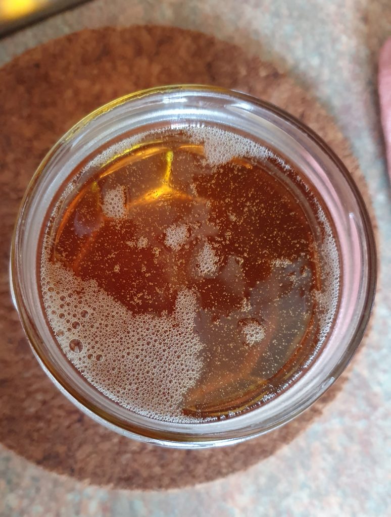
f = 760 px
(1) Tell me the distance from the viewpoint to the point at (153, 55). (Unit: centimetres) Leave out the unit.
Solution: 16.7
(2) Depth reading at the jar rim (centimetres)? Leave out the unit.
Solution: 16.6
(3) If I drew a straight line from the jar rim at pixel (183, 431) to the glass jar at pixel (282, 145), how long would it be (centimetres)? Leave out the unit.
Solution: 6.8
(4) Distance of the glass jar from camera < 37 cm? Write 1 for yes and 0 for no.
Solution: 1
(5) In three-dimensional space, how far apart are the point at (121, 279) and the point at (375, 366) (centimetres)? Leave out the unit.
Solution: 6.1
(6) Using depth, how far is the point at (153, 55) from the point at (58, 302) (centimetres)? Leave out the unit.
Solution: 5.8
